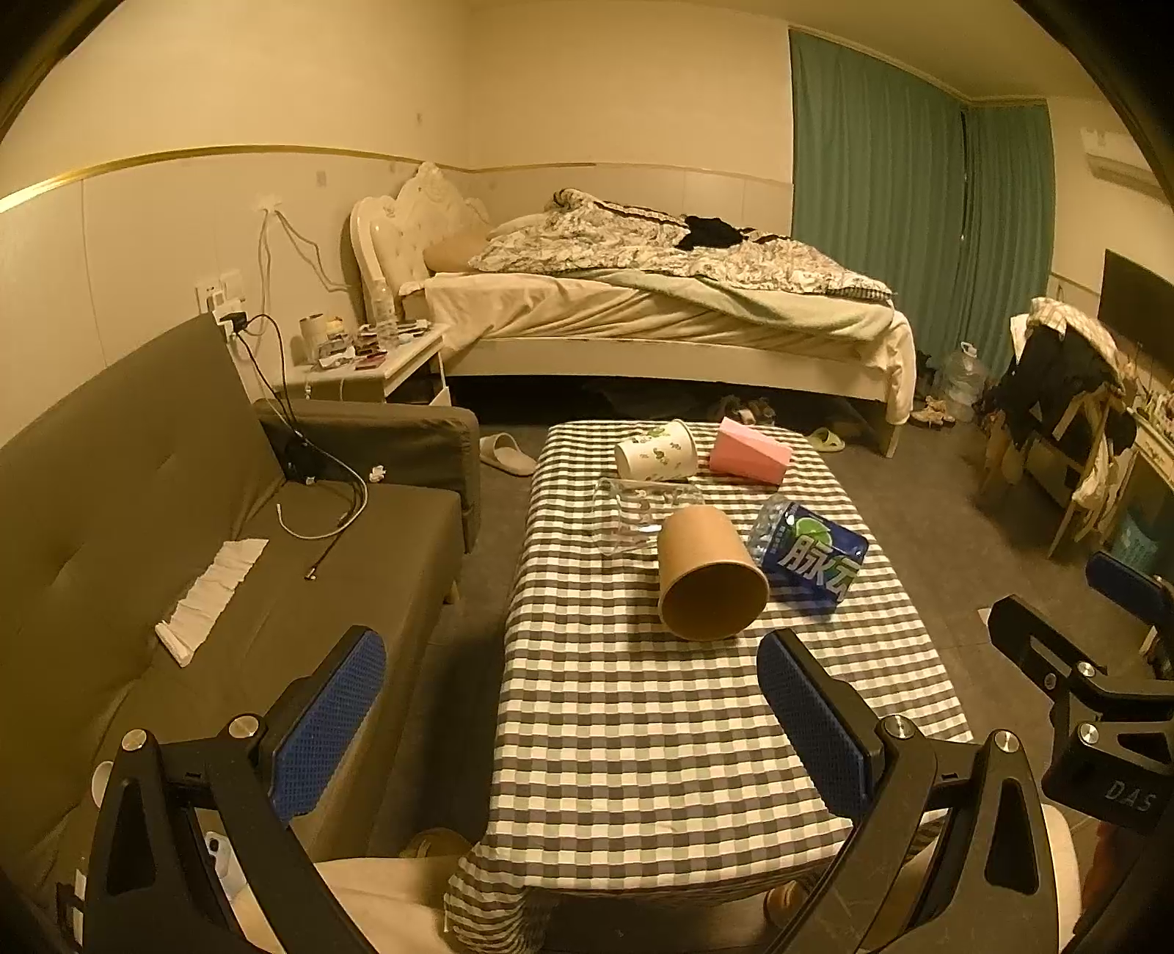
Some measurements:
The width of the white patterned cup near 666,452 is 0.058 metres.
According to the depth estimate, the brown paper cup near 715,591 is 0.373 metres from the camera.
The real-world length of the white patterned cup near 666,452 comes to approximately 0.093 metres.
